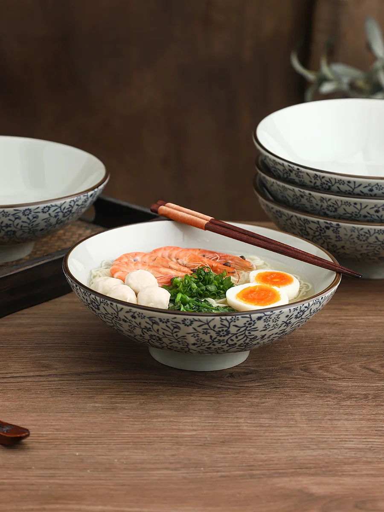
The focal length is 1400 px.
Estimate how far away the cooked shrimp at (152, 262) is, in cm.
130.5
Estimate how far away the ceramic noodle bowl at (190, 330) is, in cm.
118.4
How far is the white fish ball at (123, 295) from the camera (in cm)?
120.2
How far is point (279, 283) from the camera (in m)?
1.264
